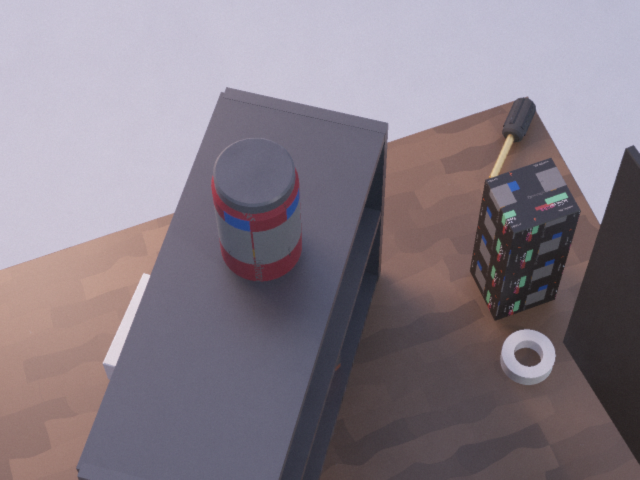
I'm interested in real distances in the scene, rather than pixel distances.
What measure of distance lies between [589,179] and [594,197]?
0.125 ft

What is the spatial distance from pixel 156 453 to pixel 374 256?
448 mm

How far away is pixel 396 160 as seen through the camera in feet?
5.434

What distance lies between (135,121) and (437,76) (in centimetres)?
56.9

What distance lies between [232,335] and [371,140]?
0.240 m

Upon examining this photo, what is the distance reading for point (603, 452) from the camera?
4.820 feet

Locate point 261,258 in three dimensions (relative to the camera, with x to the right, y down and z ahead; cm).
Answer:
(-5.1, 1.6, 119.5)

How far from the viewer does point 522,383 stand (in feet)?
4.947

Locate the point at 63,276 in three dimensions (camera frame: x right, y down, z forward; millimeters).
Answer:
(-294, 42, 1584)

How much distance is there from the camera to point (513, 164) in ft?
5.417

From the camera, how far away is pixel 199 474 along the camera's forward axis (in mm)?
1149

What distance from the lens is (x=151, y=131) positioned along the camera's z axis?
2.536 metres

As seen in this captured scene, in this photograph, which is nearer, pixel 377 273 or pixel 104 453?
pixel 104 453

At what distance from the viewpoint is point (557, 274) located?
150.2cm

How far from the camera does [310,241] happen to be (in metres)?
1.258

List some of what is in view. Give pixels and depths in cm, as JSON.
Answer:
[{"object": "jar", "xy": [257, 209], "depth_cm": 112.9}]

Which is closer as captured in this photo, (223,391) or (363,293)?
(223,391)

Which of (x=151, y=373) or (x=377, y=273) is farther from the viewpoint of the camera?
(x=377, y=273)
